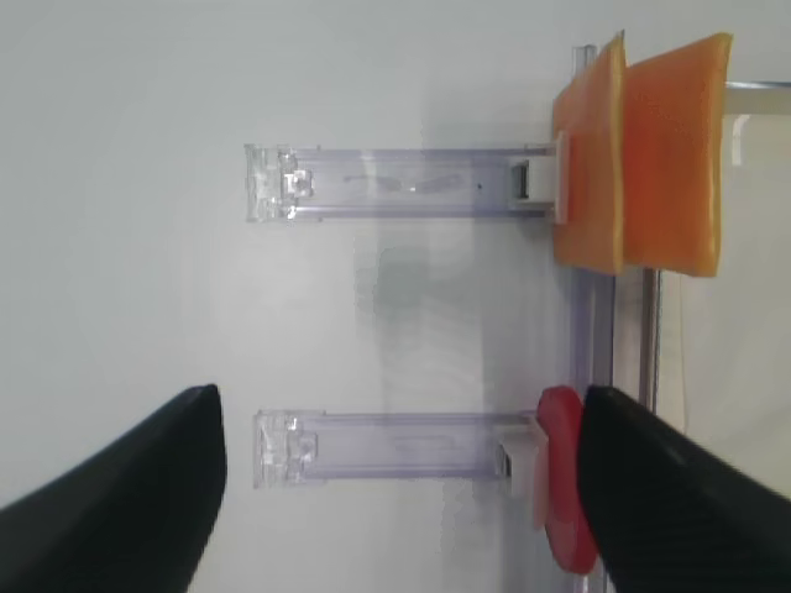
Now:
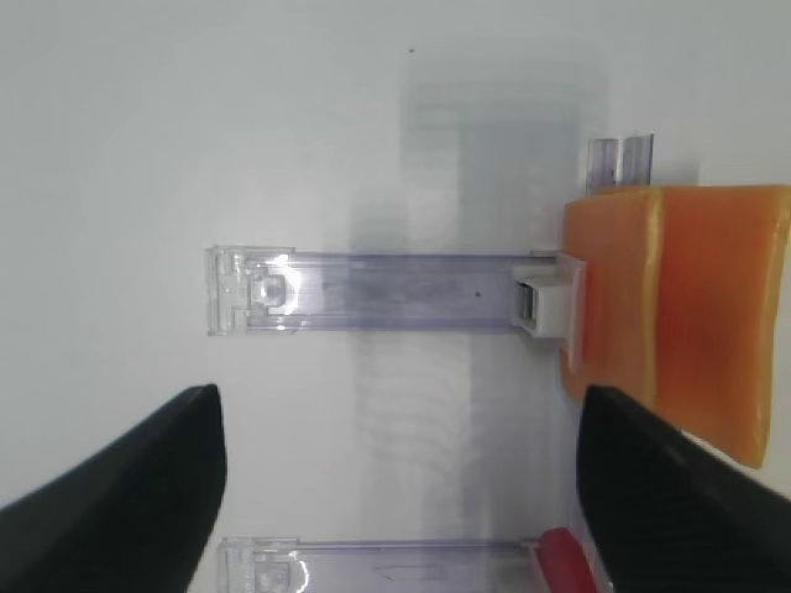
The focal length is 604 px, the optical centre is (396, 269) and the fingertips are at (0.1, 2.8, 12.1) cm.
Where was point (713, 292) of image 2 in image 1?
[671, 133]
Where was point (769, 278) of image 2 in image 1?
[713, 110]
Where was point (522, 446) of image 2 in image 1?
[521, 325]
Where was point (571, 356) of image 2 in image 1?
[558, 217]
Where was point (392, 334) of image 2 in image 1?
[406, 222]
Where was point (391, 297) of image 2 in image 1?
[404, 189]
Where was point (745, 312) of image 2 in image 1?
[696, 142]
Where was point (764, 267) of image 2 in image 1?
[709, 101]
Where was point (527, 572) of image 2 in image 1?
[529, 435]
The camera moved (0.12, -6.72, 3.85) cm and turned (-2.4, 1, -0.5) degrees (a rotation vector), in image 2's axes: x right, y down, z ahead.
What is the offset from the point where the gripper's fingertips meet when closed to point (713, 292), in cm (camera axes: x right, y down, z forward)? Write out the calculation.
In image 1: (671, 133)
Lens distortion: small
Without the rotation = (671, 133) rotated by (2.4, -1, 0.5) degrees = (662, 110)
Parallax in y = 110 - 292 = -182 px
Pixels from centre = 110 - 269 = -159 px
Depth = (focal length · move down - pixels from centre · move ahead) / parallax = (604 · (-6.72) - (-159) · 3.85) / (-182) = (-4058.88 - (-612.15)) / (-182) = -3446.73 / (-182) = 18.9 cm
Right of the camera = (x - centre x) · depth / focal length = (713 - 396) · 18.9 / 604 = 9.9 cm
Down from the camera = (y - centre y) · depth / focal length = (292 - 269) · 18.9 / 604 = 0.7 cm
Offset = (right, down, depth) - fingertips = (9.9, 0.7, 18.9) - (0.1, 2.8, 12.1) = (9.8, -2.1, 6.8) cm
Between the fingers? no
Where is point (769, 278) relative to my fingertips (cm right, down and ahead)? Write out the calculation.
In image 1: (713, 110)
Lens distortion: small
Without the rotation = (713, 110) rotated by (2.4, -1, 0.5) degrees = (705, 87)
Parallax in y = 87 - 278 = -191 px
Pixels from centre = 87 - 269 = -182 px
Depth = (focal length · move down - pixels from centre · move ahead) / parallax = (604 · (-6.72) - (-182) · 3.85) / (-191) = (-4058.88 - (-700.7)) / (-191) = -3358.18 / (-191) = 17.6 cm
Right of the camera ≈ 10.7 cm
Down from the camera ≈ 0.3 cm
Offset = (right, down, depth) - fingertips = (10.7, 0.3, 17.6) - (0.1, 2.8, 12.1) = (10.6, -2.5, 5.5) cm
Between the fingers? no
